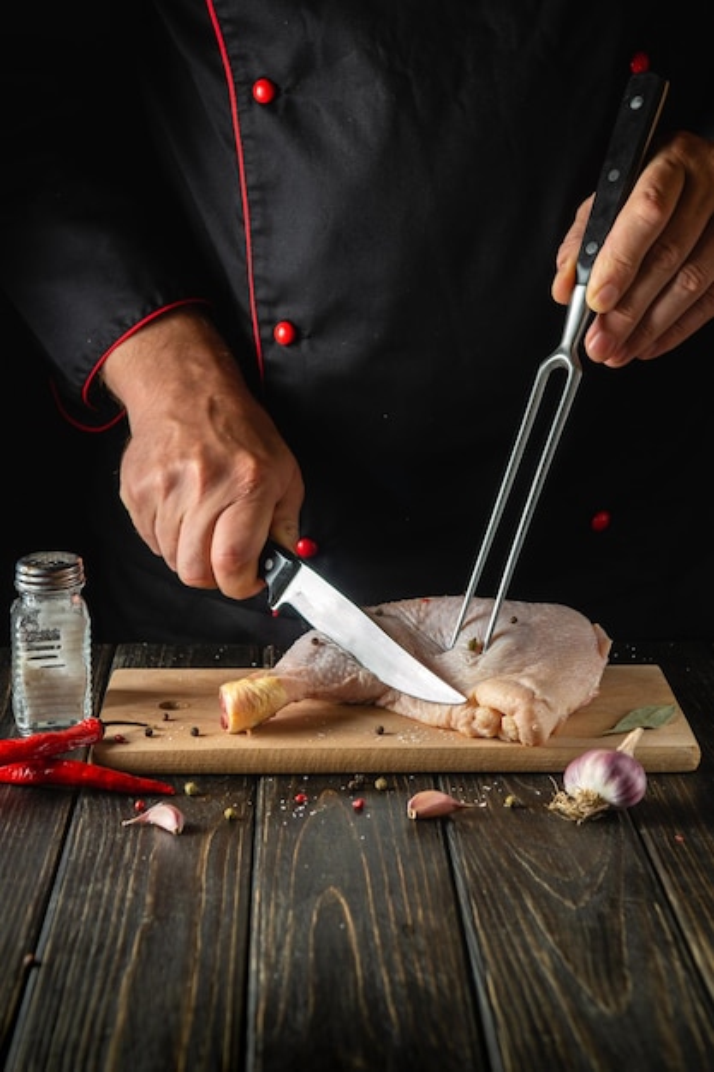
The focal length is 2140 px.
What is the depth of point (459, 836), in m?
1.165
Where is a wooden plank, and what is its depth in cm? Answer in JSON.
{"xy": [357, 732], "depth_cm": 125.8}
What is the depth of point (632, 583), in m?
1.468
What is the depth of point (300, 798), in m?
1.198
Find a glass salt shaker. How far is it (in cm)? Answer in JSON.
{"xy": [50, 643], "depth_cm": 126.8}
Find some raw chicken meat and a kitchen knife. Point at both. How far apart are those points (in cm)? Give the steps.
Raw chicken meat: pixel (490, 682), depth ≈ 126.2 cm
Kitchen knife: pixel (348, 625), depth ≈ 126.4 cm
Difference in the image plane ≈ 9.0 cm
Depth difference = 126.4 - 126.2 = 0.2 cm
Straight-line distance = sqrt(difference in the image plane^2 + depth difference^2) = sqrt(9.0^2 + 0.2^2) = 9.0 cm
